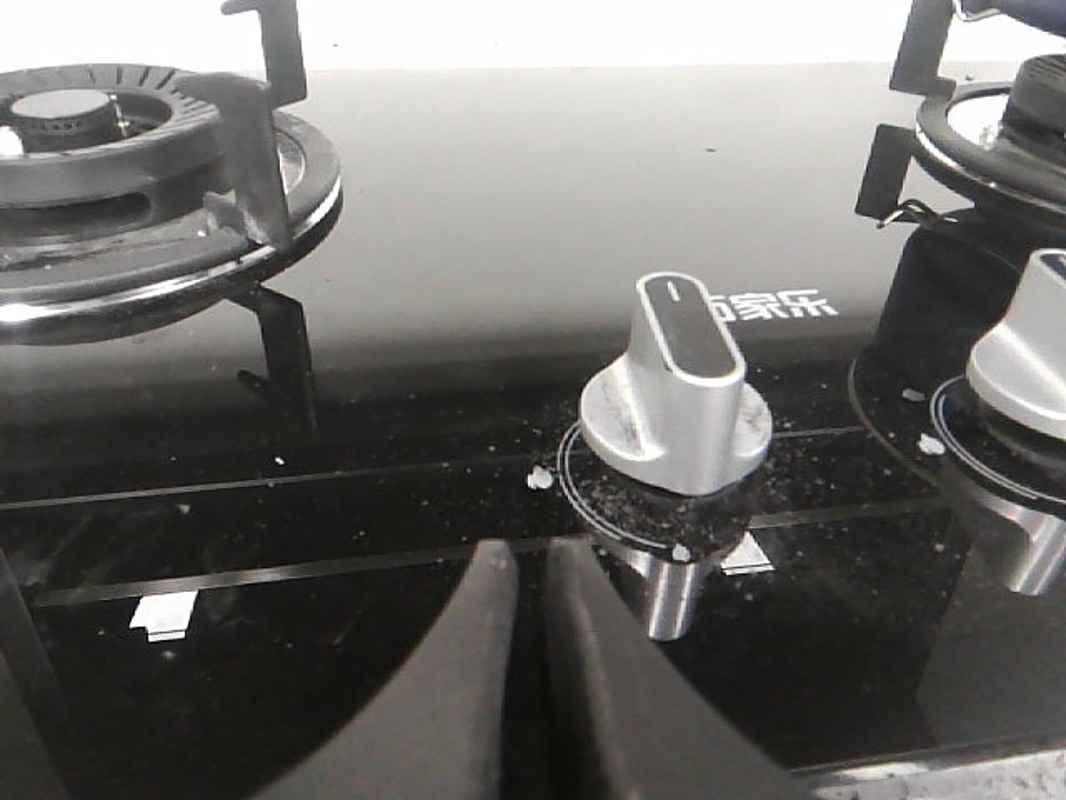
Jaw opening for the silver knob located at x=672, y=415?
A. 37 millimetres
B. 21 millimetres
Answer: A
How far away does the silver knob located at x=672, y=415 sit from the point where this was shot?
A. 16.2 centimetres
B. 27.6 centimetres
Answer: A
